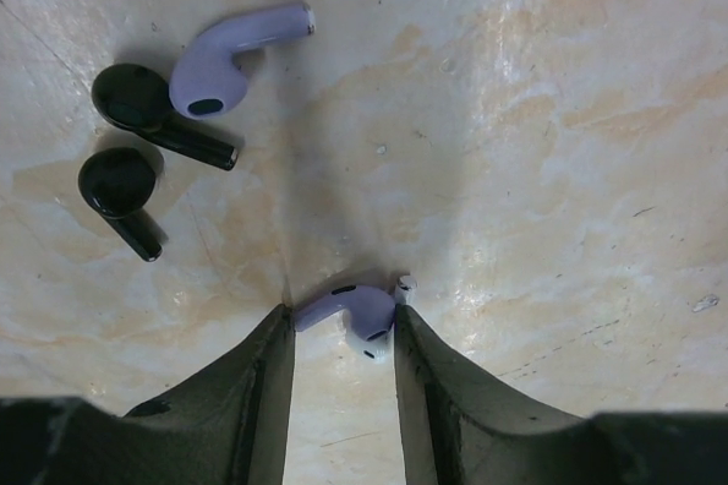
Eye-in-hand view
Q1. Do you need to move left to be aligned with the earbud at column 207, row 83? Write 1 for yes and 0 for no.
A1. 1

